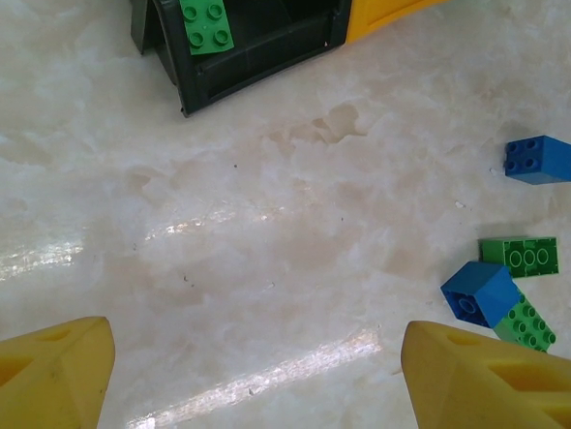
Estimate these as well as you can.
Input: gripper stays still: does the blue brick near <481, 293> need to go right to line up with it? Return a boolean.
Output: false
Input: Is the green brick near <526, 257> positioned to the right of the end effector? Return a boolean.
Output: true
